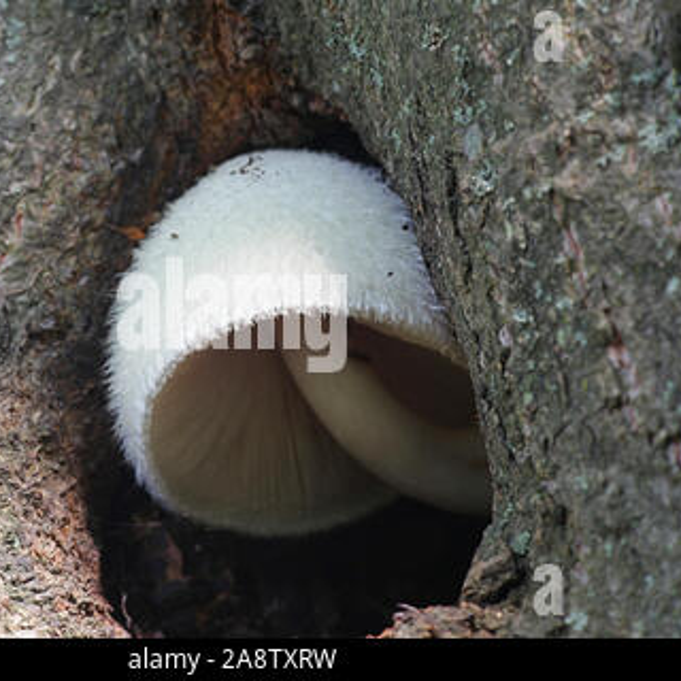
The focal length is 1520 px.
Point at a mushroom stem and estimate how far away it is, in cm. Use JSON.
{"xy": [394, 437], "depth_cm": 45.2}
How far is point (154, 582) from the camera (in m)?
0.455
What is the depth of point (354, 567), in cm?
47.2
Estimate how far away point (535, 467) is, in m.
0.345
